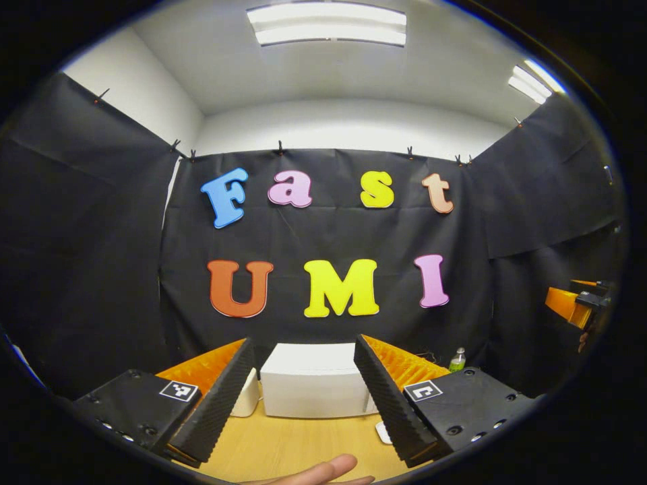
Point (367, 235) sits 38 inches from the camera.
Point (323, 186) sits 40 inches from the camera.
Weighing point (190, 369) against point (294, 330) for camera distance, the nearer is point (190, 369).
Depth-wise, of point (145, 134) and point (193, 389), the nearer is point (193, 389).
The straight-line distance between point (193, 389) and point (294, 330) is 32 inches.
Seen from the camera, point (216, 176) lies at a depth of 38 inches.
